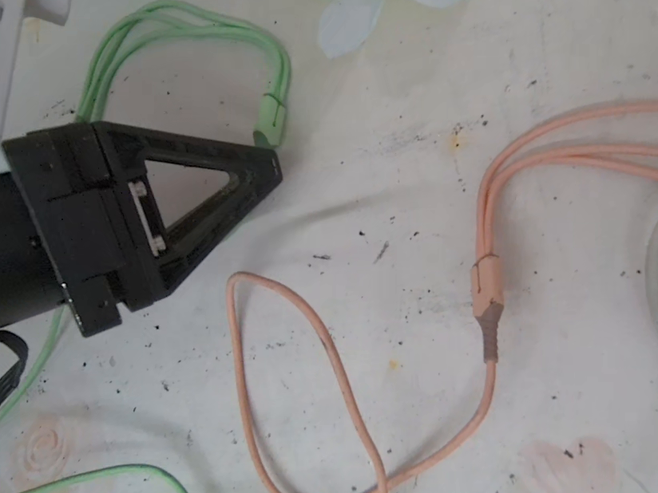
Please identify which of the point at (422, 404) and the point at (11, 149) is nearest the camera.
point at (11, 149)
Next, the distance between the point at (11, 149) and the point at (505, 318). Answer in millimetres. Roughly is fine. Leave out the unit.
189
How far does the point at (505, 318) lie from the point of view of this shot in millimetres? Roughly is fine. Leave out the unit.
222
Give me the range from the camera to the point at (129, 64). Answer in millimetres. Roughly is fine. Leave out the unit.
363
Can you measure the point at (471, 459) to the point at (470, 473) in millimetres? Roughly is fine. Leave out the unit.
5
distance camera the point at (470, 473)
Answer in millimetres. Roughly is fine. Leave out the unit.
213
